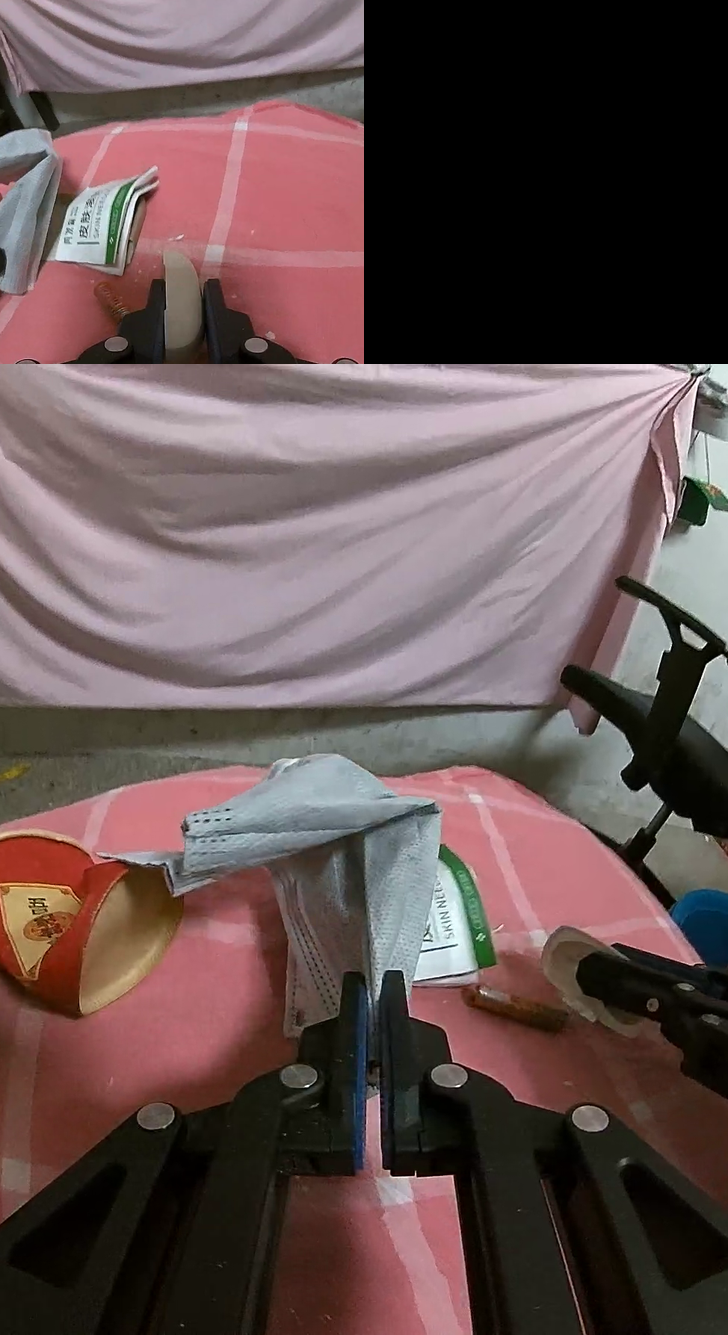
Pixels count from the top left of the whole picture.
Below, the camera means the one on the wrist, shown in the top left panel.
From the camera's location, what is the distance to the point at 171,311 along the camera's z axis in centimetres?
9.5

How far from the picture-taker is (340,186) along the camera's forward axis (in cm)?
16.0

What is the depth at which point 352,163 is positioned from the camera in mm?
171

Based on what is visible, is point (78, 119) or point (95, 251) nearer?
point (95, 251)

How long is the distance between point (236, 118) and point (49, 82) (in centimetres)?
109.0

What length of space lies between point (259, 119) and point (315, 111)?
0.181ft

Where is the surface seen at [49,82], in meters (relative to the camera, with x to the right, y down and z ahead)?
(-0.530, -0.415, 1.072)

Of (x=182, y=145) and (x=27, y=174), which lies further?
(x=182, y=145)

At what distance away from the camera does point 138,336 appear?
78 millimetres

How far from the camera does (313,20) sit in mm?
709

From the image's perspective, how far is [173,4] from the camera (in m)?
0.782

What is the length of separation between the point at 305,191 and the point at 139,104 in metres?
1.072

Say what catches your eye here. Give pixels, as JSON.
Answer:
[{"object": "cream plastic blister tray", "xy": [181, 300]}]

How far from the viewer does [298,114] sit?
0.219 m

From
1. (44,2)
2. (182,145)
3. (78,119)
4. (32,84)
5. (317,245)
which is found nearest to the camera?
(317,245)

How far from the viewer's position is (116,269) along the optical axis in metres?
0.146

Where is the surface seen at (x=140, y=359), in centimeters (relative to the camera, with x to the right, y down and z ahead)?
(-1.1, 4.7, 6.8)

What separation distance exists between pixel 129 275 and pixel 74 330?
4.0 centimetres
